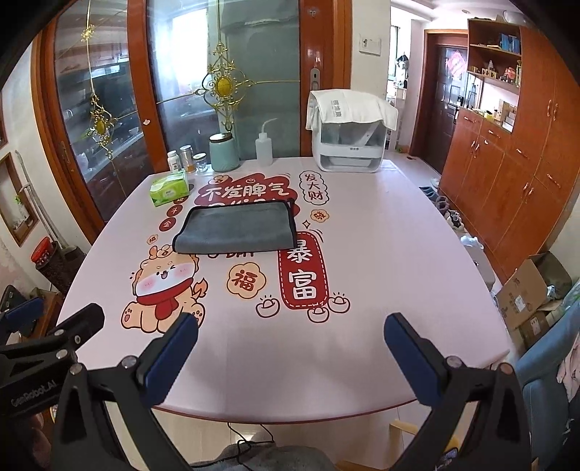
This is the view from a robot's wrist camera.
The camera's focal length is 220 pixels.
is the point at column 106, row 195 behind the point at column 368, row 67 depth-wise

yes

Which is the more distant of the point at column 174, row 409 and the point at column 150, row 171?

That would be the point at column 150, row 171.

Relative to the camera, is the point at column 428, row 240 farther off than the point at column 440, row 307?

yes

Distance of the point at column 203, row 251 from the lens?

About 491 millimeters from the camera.

